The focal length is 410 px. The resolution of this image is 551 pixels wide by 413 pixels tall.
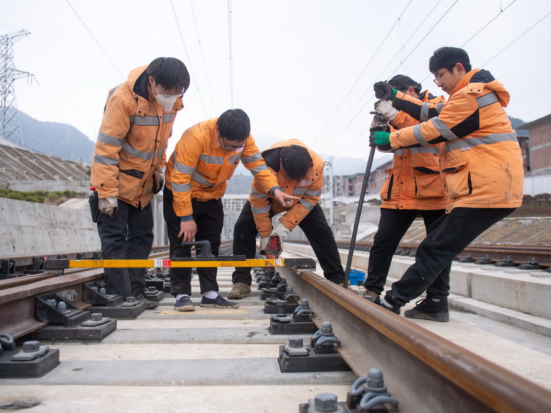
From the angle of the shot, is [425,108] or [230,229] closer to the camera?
[425,108]

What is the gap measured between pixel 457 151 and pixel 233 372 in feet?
6.42

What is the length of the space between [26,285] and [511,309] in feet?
11.7

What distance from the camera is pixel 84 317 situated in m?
2.40

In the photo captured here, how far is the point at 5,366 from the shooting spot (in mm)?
1607

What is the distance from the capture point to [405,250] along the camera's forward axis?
8631 mm

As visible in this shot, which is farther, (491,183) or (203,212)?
(203,212)

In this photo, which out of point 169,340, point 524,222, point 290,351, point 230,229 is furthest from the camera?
point 230,229

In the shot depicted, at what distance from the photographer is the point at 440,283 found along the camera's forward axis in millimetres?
3057

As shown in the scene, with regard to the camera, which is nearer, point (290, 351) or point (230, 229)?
point (290, 351)

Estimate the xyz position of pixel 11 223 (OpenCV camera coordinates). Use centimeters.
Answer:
(-554, 35, 883)

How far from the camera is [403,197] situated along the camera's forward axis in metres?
3.26

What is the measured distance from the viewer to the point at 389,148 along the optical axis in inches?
131

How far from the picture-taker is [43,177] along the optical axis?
4127 cm

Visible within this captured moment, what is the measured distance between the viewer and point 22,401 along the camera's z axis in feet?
4.46

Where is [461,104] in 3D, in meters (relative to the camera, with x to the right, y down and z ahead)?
(1.17, -0.64, 2.55)

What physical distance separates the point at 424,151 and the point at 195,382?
8.13 feet

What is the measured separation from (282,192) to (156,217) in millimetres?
16116

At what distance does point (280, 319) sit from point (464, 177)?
1435 mm

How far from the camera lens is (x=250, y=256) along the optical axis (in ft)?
14.1

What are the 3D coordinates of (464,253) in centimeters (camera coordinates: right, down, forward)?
(333, 83, 716)

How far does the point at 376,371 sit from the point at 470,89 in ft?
6.61

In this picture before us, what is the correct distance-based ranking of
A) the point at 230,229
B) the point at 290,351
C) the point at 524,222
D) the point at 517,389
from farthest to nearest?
the point at 230,229 > the point at 524,222 > the point at 290,351 > the point at 517,389
